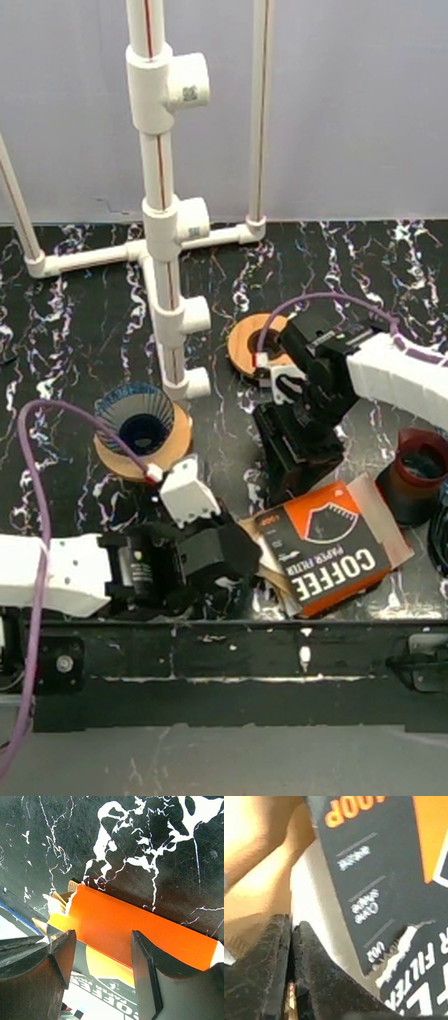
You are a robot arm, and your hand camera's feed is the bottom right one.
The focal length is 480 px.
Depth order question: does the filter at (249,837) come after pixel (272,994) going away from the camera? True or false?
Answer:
True
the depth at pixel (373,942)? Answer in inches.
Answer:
Roughly 6.4 in
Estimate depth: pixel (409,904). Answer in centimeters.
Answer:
Roughly 17.5 cm
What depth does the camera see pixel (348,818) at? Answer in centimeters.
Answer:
Roughly 14.5 cm
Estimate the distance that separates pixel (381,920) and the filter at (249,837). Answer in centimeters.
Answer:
Roughly 5.3 cm
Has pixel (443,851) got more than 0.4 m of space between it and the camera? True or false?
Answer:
False
